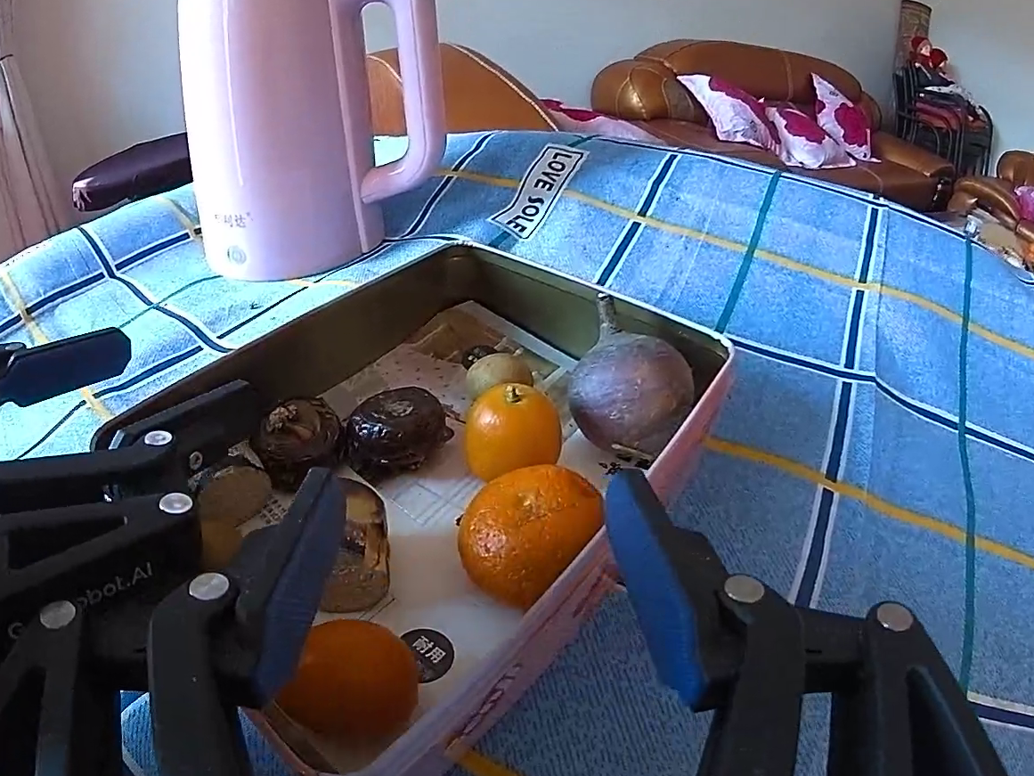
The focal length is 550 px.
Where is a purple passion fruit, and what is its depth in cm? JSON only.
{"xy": [631, 388], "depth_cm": 18.6}
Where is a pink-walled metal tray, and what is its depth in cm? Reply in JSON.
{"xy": [680, 437], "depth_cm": 15.7}
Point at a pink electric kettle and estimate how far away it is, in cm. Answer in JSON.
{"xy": [297, 107], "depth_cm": 30.8}
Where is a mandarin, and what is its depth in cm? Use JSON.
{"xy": [529, 535], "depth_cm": 14.3}
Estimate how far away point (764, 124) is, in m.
1.888
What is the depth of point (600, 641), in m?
0.147
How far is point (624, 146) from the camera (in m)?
0.394
